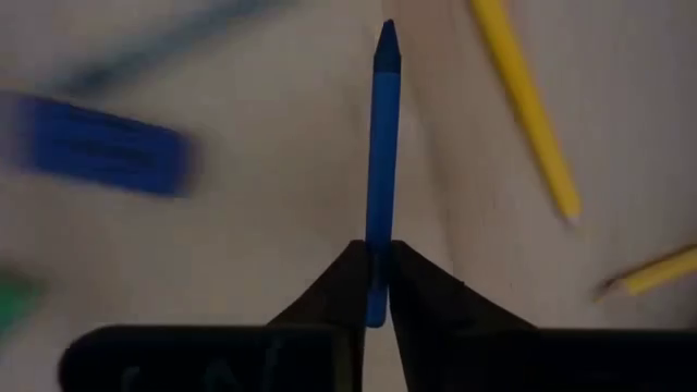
- If only the gripper can be moved, which way, left or right, should it go in the camera image to line up with the blue eraser?
- left
- Which way should the gripper drift, left or right, to steer clear of the blue eraser?
- right
